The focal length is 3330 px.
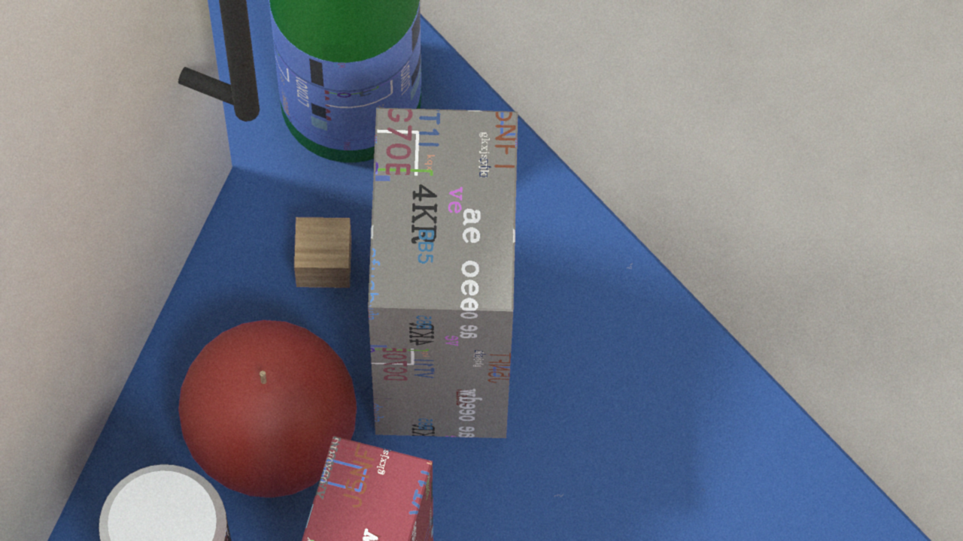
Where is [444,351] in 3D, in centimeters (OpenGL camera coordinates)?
(-1.6, -3.5, -143.2)

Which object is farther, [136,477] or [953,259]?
[953,259]

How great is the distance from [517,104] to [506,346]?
95.9 centimetres

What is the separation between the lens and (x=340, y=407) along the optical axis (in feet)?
4.866

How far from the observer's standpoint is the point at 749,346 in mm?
2306

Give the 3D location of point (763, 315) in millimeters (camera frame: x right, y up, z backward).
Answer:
(196, -31, -2315)

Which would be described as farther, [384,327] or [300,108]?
[300,108]

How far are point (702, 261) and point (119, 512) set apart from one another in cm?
99.9

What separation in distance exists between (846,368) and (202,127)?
89.9 cm

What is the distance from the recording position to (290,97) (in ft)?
5.090

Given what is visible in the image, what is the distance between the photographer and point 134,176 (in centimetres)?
141.4

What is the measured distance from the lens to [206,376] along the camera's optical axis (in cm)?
147.9

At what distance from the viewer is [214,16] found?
5.306 feet

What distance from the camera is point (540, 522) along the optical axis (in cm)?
152.5

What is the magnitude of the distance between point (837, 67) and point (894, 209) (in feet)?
0.380

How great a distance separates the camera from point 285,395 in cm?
146.9

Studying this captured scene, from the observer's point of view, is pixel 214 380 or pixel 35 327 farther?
pixel 214 380

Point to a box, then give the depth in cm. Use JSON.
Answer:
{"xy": [442, 271], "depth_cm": 139.1}
